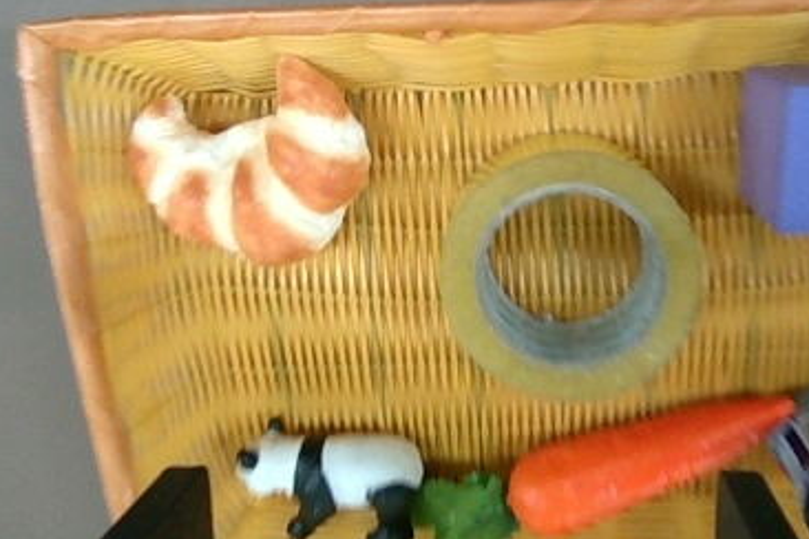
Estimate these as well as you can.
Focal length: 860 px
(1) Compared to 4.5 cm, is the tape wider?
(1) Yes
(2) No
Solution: 1
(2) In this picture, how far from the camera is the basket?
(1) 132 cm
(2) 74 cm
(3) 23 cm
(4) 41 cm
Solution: 4
